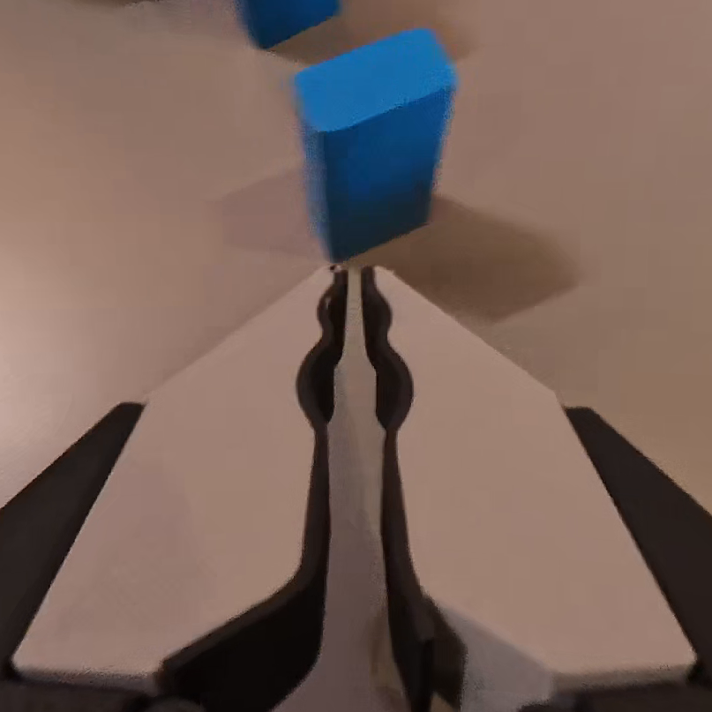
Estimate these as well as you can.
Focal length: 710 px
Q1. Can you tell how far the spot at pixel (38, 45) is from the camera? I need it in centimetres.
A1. 21.0 centimetres

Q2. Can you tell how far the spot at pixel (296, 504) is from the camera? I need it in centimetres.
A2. 8.1 centimetres

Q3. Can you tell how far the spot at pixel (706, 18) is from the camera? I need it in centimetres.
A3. 21.4 centimetres

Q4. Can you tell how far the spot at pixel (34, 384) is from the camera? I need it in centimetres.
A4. 17.9 centimetres

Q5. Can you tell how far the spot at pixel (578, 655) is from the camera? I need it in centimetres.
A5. 6.6 centimetres

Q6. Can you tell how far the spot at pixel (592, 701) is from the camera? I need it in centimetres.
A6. 6.3 centimetres

